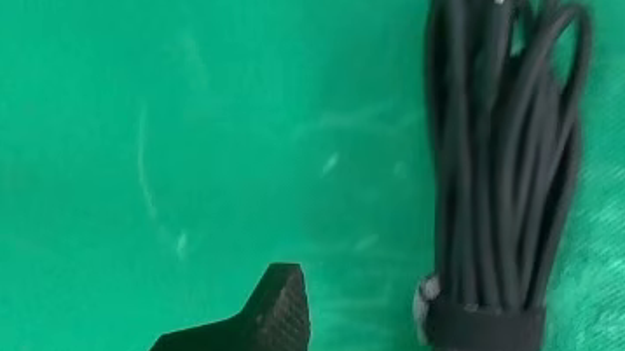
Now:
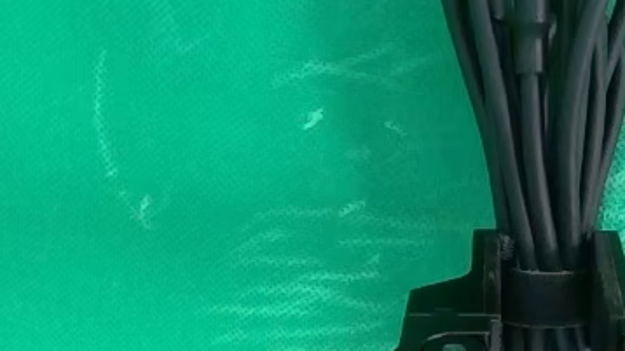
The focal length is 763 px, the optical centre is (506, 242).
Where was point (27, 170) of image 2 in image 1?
[78, 211]
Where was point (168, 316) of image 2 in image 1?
hidden
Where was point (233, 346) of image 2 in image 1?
out of view
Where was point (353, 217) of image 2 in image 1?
[365, 251]
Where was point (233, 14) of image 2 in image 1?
[258, 73]
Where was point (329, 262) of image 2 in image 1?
[345, 291]
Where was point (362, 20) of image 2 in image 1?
[372, 77]
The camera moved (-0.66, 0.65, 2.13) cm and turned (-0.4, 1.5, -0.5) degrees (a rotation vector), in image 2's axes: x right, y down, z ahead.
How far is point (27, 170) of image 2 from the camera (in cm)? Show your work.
Same point in image 1: (78, 211)
Lens distortion: small
Without the rotation = (78, 211) rotated by (0.4, -1.5, 0.5) degrees = (52, 201)
Parallax in y = 201 - 170 = 31 px
Pixels from centre = 201 - 242 = -41 px
Depth = (focal length * move down - pixels from centre * move ahead) / parallax = (763 * 0.65 - (-41) * 2.13) / 31 = (495.95 - (-87.33)) / 31 = 583.28 / 31 = 18.8 cm
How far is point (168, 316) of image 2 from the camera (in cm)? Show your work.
Same point in image 1: hidden, so can't triangulate
Estimated depth ~ 19.2 cm
